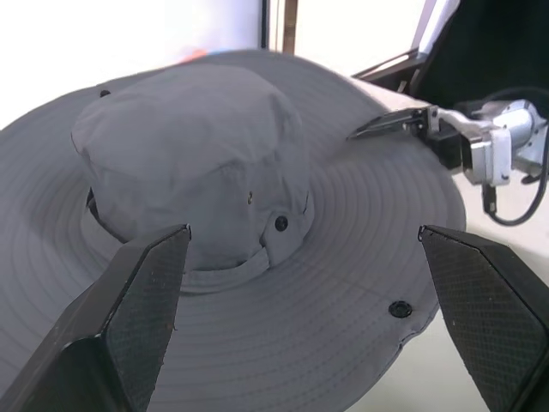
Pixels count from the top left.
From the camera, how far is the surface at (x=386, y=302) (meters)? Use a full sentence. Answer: From the lens, the surface at (x=386, y=302) is about 0.191 meters away.
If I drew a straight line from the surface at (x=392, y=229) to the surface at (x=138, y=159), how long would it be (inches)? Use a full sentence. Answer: Going straight from the surface at (x=392, y=229) to the surface at (x=138, y=159) covers 6.8 inches.
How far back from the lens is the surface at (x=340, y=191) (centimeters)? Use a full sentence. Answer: The surface at (x=340, y=191) lies at roughly 27.5 centimeters from the camera.
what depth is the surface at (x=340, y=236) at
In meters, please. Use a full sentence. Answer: From where the picture was taken, the surface at (x=340, y=236) is about 0.244 meters away.
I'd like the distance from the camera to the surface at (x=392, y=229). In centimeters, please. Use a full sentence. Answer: The surface at (x=392, y=229) has a depth from the camera of 23.9 centimeters.
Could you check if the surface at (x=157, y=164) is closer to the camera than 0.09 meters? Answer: no
